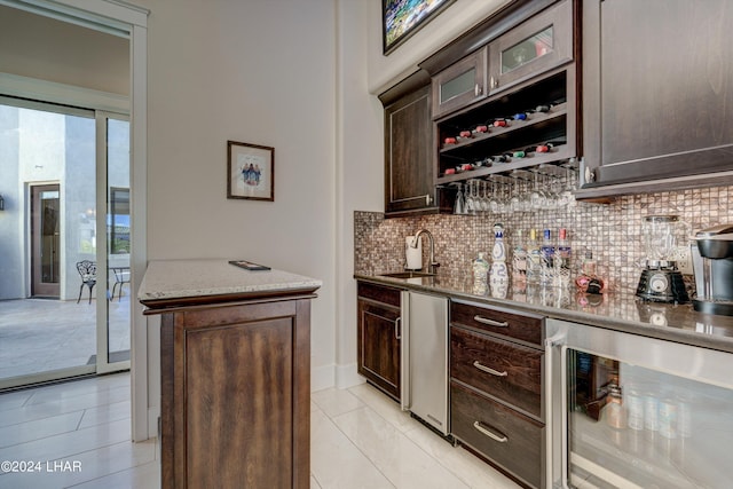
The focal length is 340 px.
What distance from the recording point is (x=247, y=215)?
248cm

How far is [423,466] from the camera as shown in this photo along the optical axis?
1.78 m

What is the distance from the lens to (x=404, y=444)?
1.97 metres

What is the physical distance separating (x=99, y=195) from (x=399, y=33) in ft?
9.29

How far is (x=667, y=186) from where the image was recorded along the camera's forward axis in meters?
1.35

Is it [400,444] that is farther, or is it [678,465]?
[400,444]

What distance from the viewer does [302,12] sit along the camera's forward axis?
2717 mm

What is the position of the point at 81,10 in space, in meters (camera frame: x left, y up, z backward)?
(1.66, 1.36, -2.00)

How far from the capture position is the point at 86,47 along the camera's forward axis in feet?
8.92

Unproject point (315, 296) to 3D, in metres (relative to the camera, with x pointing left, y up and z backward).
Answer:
(0.18, -0.18, -1.20)

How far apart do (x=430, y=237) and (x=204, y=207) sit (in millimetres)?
1762

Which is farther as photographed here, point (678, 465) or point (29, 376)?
point (29, 376)

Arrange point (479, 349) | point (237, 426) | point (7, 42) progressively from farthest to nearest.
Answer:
point (7, 42) → point (479, 349) → point (237, 426)

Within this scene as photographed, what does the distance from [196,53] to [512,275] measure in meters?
2.57

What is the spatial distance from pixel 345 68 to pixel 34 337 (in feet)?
12.2

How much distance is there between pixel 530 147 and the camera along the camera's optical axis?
81.6 inches

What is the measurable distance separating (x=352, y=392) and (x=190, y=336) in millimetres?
1908

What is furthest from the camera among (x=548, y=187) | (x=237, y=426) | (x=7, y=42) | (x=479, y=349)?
(x=7, y=42)

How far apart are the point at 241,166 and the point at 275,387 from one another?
174 cm

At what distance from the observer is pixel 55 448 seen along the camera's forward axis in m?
1.93

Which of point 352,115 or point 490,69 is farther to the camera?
point 352,115

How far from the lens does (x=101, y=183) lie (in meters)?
2.97

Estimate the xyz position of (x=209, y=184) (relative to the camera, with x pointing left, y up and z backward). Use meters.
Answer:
(1.07, 0.40, -2.34)
